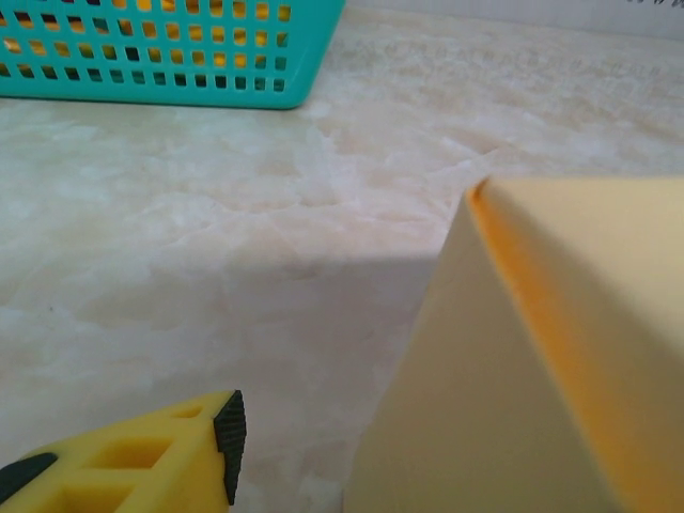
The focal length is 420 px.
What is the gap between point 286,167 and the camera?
0.716ft

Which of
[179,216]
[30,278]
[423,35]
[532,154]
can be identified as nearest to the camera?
[30,278]

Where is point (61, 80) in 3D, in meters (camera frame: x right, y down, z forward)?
(-0.142, -0.093, 0.216)

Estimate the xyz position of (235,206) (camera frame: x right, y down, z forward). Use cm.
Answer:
(-4.5, -2.4, 19.2)

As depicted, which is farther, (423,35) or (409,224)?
(423,35)

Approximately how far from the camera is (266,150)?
0.743 ft

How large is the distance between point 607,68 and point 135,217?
17.34 inches

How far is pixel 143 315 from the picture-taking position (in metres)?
0.15

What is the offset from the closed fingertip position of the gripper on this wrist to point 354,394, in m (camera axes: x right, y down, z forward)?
(0.006, 0.010, 0.044)

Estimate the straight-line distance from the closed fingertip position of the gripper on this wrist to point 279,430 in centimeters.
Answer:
4.2

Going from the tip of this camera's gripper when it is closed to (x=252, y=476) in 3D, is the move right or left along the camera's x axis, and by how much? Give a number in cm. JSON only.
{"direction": "left", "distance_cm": 2.4}

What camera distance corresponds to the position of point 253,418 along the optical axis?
12.8 cm

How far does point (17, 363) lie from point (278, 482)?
0.292 ft

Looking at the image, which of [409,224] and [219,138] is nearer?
[409,224]

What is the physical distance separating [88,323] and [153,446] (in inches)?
3.53

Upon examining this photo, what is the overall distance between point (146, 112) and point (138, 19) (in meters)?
0.05

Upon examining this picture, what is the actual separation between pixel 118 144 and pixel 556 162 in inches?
9.97

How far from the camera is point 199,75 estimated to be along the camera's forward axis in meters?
0.23

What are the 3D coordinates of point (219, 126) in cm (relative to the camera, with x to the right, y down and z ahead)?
(-6.5, -7.5, 23.6)

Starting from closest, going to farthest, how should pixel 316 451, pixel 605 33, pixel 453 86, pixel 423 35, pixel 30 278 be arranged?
pixel 316 451, pixel 30 278, pixel 453 86, pixel 423 35, pixel 605 33

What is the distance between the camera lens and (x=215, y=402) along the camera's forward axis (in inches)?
3.28

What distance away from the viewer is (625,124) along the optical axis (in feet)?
1.03

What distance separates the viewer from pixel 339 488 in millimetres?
118

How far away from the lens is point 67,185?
18.6 cm

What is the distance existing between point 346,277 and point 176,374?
0.242ft

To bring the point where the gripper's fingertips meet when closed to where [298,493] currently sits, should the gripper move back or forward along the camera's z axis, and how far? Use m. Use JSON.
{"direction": "forward", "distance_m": 0.022}

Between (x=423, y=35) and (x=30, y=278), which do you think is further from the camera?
(x=423, y=35)
